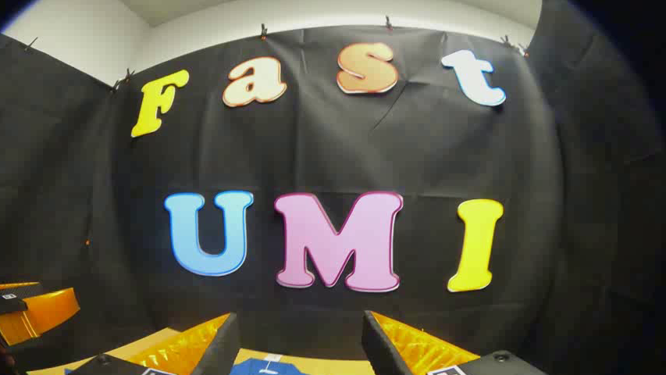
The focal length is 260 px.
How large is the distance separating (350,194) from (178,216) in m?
0.575

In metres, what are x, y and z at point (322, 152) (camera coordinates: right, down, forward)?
(-0.029, -0.113, 0.707)

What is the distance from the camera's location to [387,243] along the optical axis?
2.121 ft

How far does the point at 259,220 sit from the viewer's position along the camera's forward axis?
0.708 m

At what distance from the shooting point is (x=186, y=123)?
0.782m

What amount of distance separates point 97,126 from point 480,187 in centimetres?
162.0

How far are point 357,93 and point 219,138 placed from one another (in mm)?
476

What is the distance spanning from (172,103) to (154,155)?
253 mm

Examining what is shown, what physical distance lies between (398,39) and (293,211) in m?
0.785

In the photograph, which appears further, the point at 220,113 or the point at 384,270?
the point at 220,113

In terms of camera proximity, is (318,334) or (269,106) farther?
(269,106)

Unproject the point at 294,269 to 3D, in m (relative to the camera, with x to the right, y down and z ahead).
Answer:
(-0.105, 0.264, 0.670)

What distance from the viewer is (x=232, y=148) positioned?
0.748m

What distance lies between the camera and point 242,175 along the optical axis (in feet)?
2.398

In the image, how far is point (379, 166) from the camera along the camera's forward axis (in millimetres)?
683

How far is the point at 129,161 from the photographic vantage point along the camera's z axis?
79.4 cm

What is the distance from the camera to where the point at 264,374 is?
0.512 m

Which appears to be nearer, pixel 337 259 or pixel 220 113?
pixel 337 259

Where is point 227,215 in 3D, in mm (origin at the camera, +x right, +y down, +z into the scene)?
(-323, 94, 715)

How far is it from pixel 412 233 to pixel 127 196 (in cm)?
106.6

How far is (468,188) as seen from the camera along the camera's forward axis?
647mm
